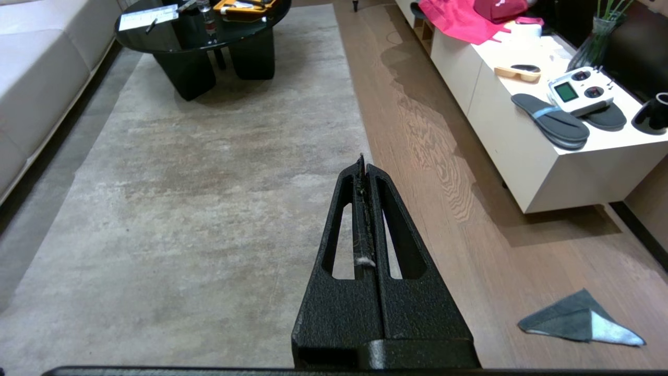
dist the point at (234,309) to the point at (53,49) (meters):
1.69
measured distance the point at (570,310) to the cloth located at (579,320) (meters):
0.03
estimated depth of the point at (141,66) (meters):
2.28
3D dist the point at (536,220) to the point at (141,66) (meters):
2.53
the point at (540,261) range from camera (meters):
1.20
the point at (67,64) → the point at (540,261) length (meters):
2.46
